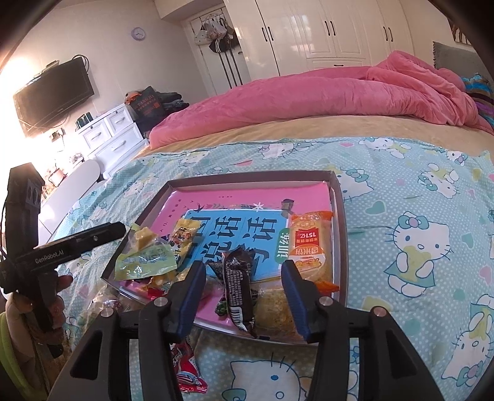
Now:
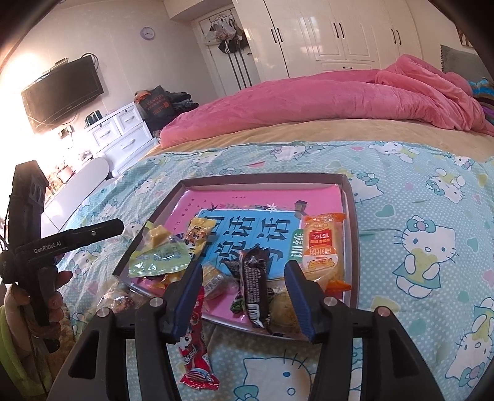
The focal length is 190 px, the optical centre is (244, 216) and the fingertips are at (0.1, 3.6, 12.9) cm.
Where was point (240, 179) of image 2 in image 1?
[226, 179]
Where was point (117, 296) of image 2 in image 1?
[105, 300]
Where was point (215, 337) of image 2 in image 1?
[202, 340]
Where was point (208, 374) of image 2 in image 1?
[196, 377]
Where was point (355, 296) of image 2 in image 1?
[344, 296]
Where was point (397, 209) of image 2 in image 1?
[388, 206]
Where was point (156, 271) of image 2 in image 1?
[142, 273]
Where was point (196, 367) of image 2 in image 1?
[182, 371]
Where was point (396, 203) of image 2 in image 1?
[387, 199]
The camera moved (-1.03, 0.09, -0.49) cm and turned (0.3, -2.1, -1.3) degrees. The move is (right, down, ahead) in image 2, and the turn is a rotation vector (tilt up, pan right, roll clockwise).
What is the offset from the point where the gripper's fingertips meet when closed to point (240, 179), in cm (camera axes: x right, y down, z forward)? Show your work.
Same point in image 1: (226, 179)
Lens distortion: small
Without the rotation = (226, 179) rotated by (-0.3, 2.1, 1.3) degrees = (234, 180)
Shift in x = 234 − 240 = -6 px, too small to triangulate
Estimated depth ≈ 32.3 cm
Right of the camera = (x − centre x) × depth / focal length = (240 − 244) × 32.3 / 190 = -0.7 cm
Down from the camera = (y − centre y) × depth / focal length = (179 − 216) × 32.3 / 190 = -6.3 cm
From the fingertips = (right, down, depth) − fingertips = (-0.7, -6.3, 32.3) − (0.1, 3.6, 12.9) = (-0.8, -9.9, 19.4) cm
Between the fingers? no
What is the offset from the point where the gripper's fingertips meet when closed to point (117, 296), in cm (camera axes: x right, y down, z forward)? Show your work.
Same point in image 1: (105, 300)
Lens distortion: too large to triangulate
Estimated depth ≈ 20.0 cm
Right of the camera ≈ -17.6 cm
Down from the camera ≈ 11.1 cm
From the fingertips = (right, down, depth) − fingertips = (-17.6, 11.1, 20.0) − (0.1, 3.6, 12.9) = (-17.7, 7.5, 7.1) cm
Between the fingers? no
